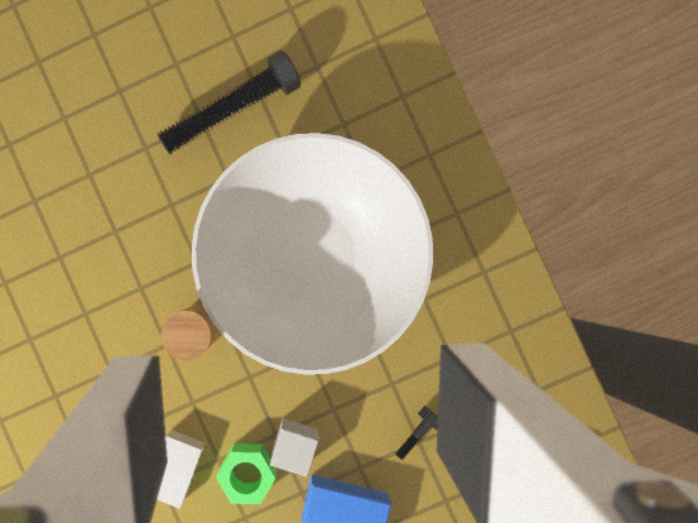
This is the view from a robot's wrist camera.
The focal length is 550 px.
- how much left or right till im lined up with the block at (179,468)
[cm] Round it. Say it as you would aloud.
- Left: seven centimetres
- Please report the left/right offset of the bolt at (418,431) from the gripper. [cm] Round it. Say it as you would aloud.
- Right: eleven centimetres
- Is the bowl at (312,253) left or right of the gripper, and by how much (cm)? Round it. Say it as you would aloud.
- Right: three centimetres
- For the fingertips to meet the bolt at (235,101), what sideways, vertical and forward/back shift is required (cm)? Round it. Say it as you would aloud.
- Left: three centimetres, up: eight centimetres, forward: thirty-two centimetres
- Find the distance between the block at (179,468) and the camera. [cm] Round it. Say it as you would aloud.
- Forty-two centimetres
